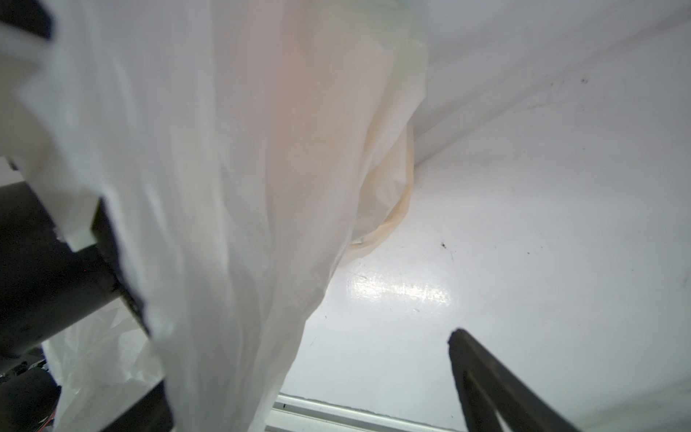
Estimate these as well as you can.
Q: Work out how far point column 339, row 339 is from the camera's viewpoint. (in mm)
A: 245 millimetres
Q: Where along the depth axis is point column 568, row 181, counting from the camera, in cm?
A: 18.5 centimetres
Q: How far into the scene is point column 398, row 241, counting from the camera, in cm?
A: 21.7 centimetres
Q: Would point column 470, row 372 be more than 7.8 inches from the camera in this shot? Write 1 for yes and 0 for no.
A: 0
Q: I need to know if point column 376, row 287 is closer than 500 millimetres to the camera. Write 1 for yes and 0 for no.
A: 1
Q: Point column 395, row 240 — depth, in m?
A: 0.218 metres
